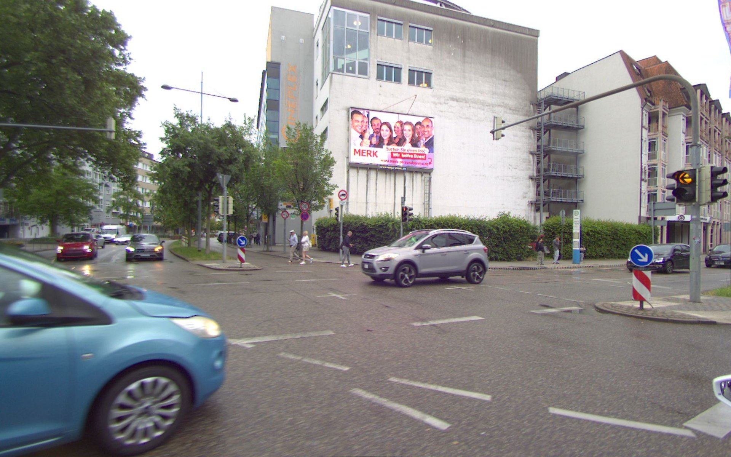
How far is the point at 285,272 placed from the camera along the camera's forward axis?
13.4 m

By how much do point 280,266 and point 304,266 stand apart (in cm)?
103

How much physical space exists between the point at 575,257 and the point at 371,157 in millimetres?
20889

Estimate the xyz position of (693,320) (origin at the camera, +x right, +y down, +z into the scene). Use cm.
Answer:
(592, 155, 683)

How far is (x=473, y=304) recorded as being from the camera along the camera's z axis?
316 inches

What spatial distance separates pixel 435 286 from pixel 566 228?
20.7 m

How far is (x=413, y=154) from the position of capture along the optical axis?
3956 cm

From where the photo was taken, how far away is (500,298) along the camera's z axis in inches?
351

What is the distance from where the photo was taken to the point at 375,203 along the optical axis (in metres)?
38.9

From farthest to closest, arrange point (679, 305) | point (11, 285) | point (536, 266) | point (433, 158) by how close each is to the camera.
point (433, 158)
point (536, 266)
point (679, 305)
point (11, 285)

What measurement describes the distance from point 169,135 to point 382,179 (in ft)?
75.5

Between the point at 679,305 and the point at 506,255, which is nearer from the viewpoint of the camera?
the point at 679,305

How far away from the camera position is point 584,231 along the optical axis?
2860 cm

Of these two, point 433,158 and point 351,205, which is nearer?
point 351,205

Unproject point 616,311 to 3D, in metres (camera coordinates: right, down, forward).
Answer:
(4.95, 1.53, 7.47)

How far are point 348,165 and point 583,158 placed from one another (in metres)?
29.3

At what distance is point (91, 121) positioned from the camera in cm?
1891

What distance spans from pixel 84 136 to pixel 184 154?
4.72m

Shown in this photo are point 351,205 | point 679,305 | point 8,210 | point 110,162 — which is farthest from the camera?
point 8,210

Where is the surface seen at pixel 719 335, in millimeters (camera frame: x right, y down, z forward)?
(5519, 1572, 5889)

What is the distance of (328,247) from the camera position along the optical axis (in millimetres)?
32656

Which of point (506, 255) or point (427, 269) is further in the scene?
point (506, 255)

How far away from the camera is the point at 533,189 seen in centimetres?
4537
